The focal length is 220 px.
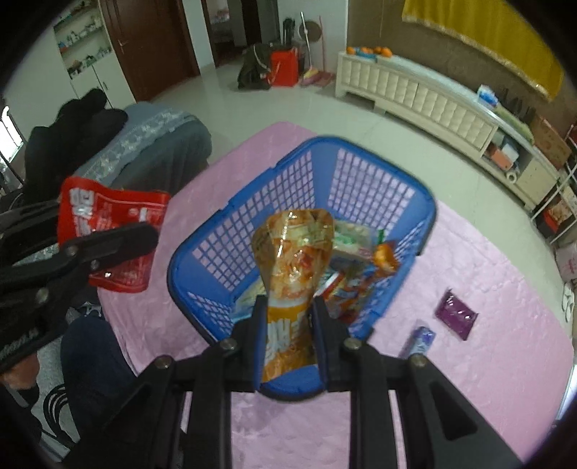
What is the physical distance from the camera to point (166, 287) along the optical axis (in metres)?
0.285

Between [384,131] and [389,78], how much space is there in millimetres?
361

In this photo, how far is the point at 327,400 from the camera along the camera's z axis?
8.39 inches

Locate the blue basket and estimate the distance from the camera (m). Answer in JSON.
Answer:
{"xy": [252, 202], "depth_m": 0.222}

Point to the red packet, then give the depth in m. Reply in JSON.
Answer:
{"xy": [108, 216], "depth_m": 0.081}

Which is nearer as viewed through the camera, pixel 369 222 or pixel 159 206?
pixel 159 206

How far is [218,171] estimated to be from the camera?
38.9 centimetres

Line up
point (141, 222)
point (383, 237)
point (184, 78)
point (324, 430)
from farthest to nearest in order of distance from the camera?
point (184, 78) > point (383, 237) > point (324, 430) > point (141, 222)

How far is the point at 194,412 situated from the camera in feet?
0.138

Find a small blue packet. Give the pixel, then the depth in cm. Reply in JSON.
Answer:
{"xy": [420, 340], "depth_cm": 22.5}

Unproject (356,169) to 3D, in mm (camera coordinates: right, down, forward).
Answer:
(82, -94, 251)

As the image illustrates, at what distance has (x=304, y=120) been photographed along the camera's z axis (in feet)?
3.764

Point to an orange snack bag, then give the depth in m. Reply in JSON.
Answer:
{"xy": [291, 252], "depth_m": 0.108}

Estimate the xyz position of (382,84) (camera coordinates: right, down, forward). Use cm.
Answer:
(56.6, -98.4, 99.9)

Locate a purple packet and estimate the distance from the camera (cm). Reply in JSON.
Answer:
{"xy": [454, 314], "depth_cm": 24.1}

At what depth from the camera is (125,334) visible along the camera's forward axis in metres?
0.249

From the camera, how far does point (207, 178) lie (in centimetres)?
38.2

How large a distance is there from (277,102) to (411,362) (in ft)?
5.196

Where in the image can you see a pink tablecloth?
[487,379]

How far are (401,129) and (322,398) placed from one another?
4.616 feet

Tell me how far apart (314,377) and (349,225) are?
0.644ft

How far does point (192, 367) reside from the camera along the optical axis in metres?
0.065

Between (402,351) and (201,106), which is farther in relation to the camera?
(201,106)
